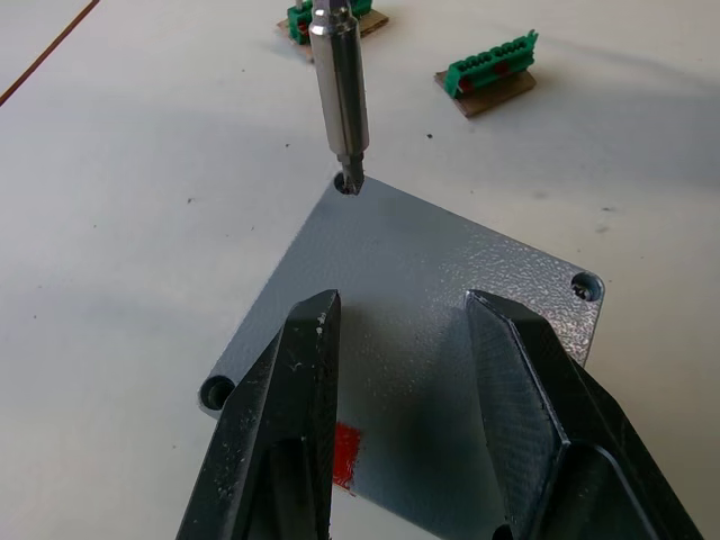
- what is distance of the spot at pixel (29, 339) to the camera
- 0.153 meters
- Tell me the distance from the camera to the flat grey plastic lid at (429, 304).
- 0.103 meters
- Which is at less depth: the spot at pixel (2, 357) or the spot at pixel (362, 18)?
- The spot at pixel (2, 357)
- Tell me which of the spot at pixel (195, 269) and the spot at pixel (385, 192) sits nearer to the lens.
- The spot at pixel (385, 192)
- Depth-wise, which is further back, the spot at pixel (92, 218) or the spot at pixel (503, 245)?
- The spot at pixel (92, 218)
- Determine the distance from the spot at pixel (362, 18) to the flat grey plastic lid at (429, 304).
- 0.186 meters
